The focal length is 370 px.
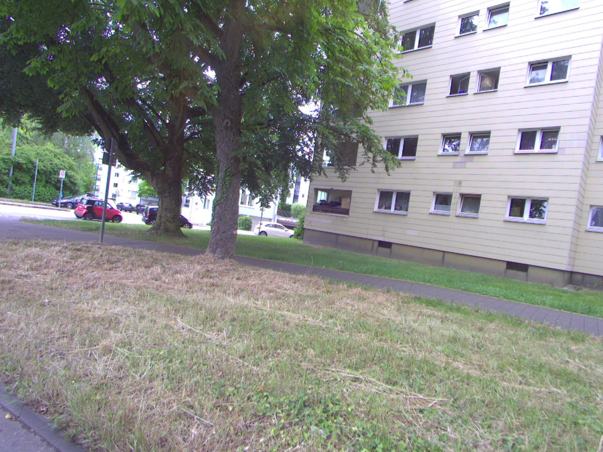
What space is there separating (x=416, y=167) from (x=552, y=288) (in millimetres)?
7871

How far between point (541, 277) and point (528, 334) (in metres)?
10.4

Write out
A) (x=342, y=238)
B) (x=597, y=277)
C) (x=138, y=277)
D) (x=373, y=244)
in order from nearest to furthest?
(x=138, y=277) < (x=597, y=277) < (x=373, y=244) < (x=342, y=238)

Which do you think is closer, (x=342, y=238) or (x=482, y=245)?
(x=482, y=245)

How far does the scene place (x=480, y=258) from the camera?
15.5m

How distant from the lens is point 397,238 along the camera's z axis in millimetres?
18279

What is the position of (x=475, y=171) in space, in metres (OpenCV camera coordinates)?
(7.52, -2.26, 15.98)

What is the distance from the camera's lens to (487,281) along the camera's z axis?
41.9ft

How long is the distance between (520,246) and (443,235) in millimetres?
3155

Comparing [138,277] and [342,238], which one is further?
[342,238]

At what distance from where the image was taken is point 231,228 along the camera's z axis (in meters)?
8.03

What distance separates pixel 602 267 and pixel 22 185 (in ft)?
153

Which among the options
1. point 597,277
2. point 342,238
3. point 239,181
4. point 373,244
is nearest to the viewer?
point 239,181

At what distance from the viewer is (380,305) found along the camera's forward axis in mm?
6077

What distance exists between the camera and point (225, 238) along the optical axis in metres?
7.98

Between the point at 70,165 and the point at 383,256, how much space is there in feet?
127

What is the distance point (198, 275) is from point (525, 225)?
13222mm

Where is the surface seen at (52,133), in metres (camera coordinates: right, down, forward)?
(-11.18, -4.02, 17.14)

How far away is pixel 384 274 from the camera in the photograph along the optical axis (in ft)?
36.4

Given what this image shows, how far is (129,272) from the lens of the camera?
645 centimetres

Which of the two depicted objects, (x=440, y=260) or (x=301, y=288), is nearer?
(x=301, y=288)

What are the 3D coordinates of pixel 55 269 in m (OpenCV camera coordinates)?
(-3.89, 0.66, 5.96)

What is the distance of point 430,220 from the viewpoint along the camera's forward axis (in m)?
17.2
